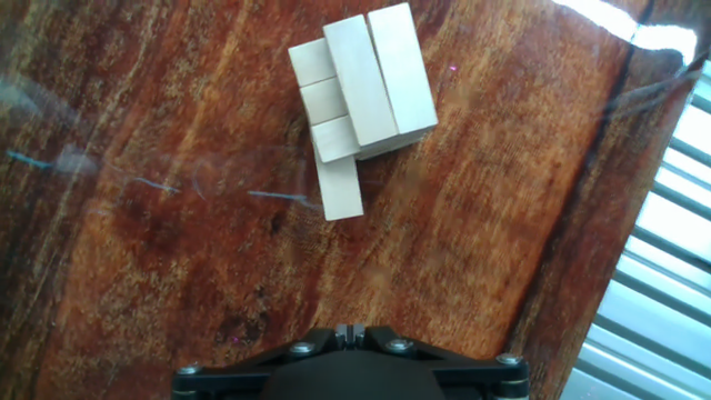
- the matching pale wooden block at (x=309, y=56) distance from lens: 32cm
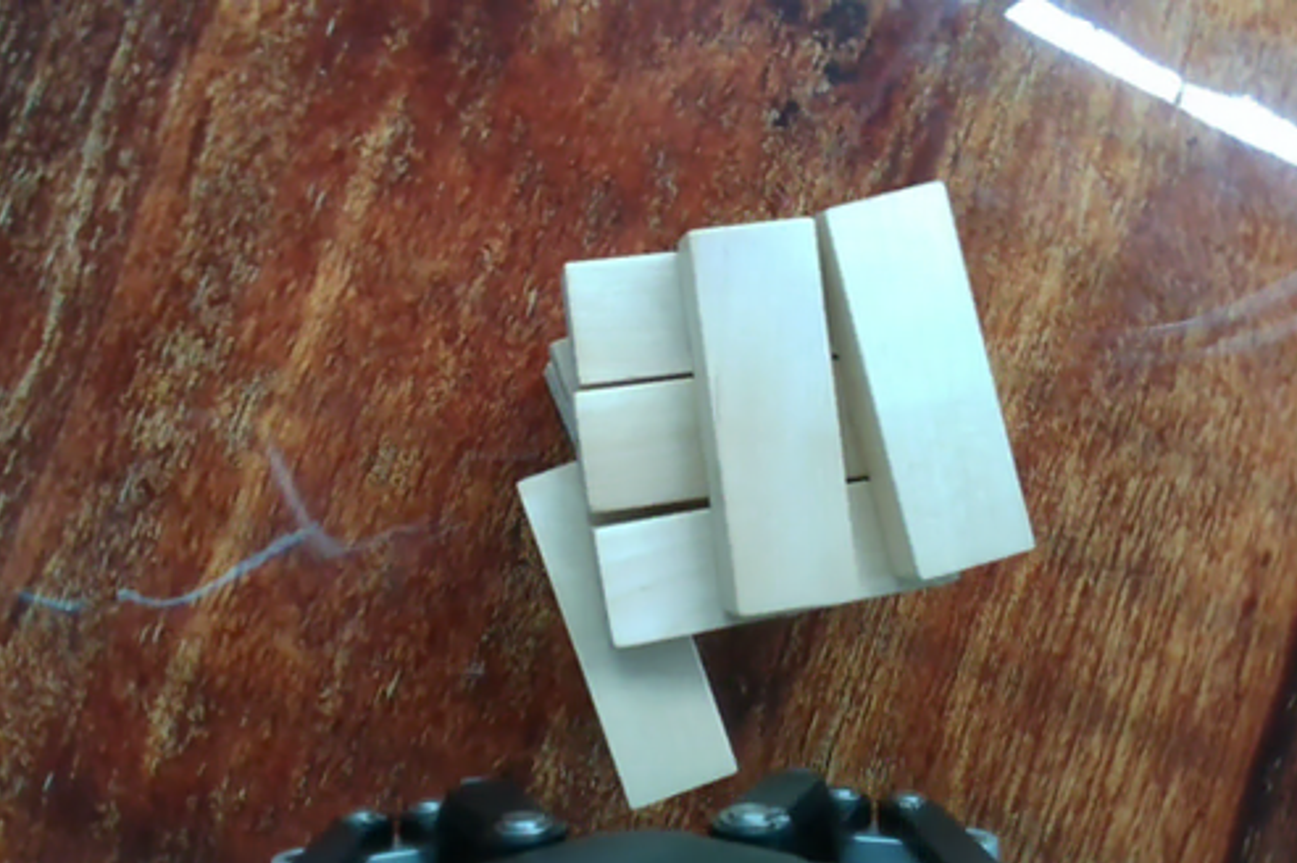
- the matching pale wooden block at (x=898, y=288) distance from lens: 23cm
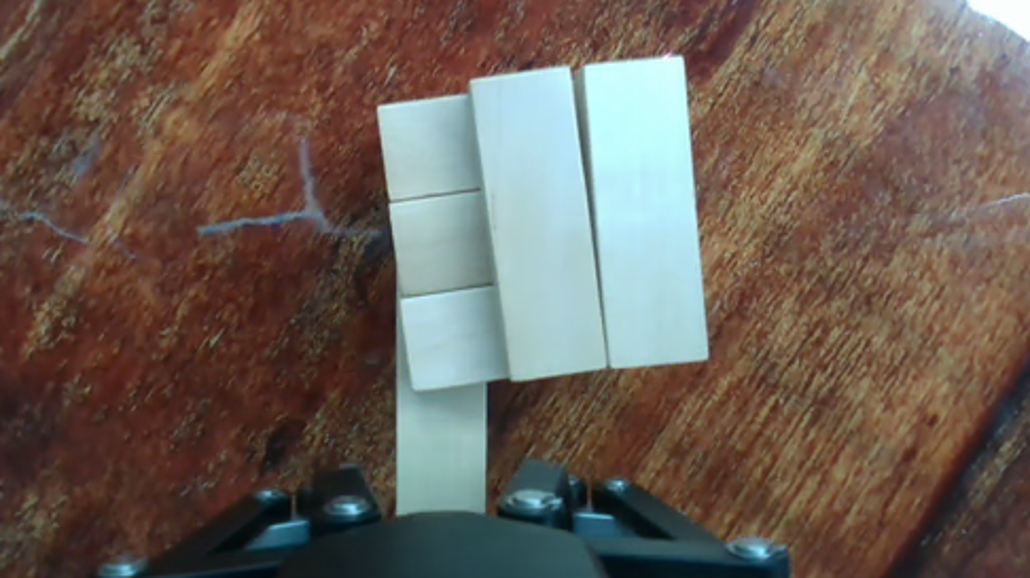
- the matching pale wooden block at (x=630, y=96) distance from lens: 24cm
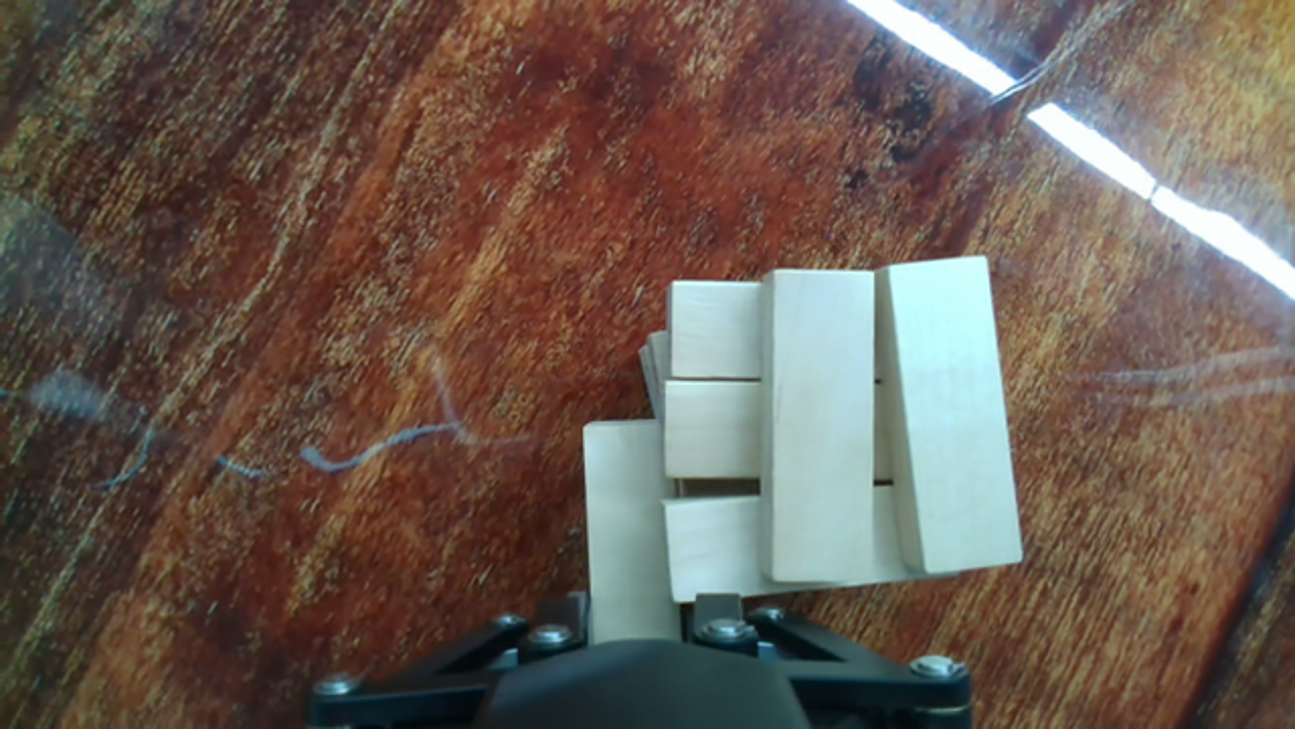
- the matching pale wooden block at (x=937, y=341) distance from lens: 22cm
